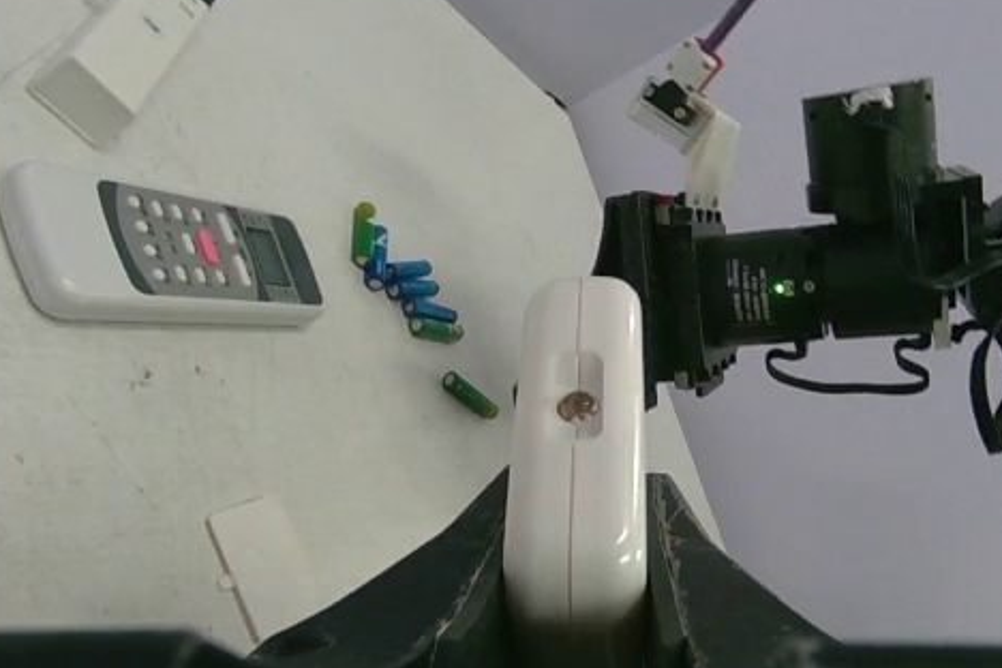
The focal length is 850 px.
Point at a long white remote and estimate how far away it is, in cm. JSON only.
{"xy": [105, 249], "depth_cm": 28.5}
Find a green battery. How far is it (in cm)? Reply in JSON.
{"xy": [454, 384], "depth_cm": 48.3}
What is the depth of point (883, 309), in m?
0.378
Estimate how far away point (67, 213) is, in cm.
27.8
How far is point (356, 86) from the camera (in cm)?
53.3
